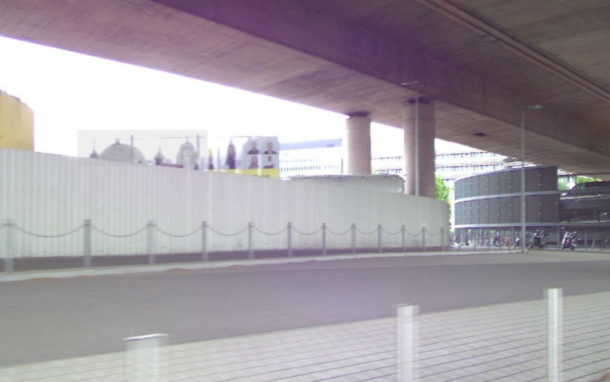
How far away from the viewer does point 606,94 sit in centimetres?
4711

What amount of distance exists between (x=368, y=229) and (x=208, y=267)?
1380 centimetres

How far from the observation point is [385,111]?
40780mm

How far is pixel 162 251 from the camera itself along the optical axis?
55.4ft

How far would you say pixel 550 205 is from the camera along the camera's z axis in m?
50.4

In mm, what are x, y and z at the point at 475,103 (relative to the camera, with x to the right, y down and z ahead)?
(11386, -5608, 40206)

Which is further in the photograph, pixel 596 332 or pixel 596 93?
pixel 596 93

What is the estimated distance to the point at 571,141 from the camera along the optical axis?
52.7 meters

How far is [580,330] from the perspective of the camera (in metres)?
7.81

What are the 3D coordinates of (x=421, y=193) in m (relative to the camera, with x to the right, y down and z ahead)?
(5.83, 0.18, 29.93)

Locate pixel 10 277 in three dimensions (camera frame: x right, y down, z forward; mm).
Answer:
(-5002, 1399, 9611)

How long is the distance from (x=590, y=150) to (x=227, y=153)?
149 feet

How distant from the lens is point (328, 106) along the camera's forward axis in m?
39.2

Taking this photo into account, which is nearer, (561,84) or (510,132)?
(561,84)

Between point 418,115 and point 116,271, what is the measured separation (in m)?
22.5

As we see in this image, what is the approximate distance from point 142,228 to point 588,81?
37965 mm

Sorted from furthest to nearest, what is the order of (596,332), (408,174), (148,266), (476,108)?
(476,108), (408,174), (148,266), (596,332)

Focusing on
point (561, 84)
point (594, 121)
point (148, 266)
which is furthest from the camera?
point (594, 121)

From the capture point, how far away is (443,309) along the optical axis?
28.8 ft

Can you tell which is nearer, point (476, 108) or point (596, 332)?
point (596, 332)

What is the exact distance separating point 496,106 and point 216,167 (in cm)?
2525

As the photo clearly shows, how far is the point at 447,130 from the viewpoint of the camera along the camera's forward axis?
47477mm

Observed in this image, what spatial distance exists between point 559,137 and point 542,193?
473 centimetres
